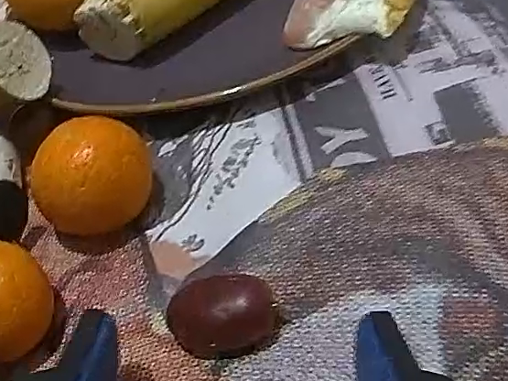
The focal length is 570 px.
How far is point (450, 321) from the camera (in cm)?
12.6
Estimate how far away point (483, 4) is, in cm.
20.8
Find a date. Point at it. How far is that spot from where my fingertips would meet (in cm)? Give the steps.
Where the fingertips would meet: at (237, 345), depth ≈ 12.9 cm
Date: at (222, 311), depth ≈ 13.0 cm
Ahead = object depth − fingertip depth = 13.0 − 12.9 = 0.1 cm
Right of the fingertips ≈ -0.3 cm
Down from the fingertips ≈ -0.8 cm
Distance = √(ahead² + right² + down²) = √(0.1² + (-0.3)² + (-0.8)²) = 0.9 cm
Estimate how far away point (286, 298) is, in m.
0.141
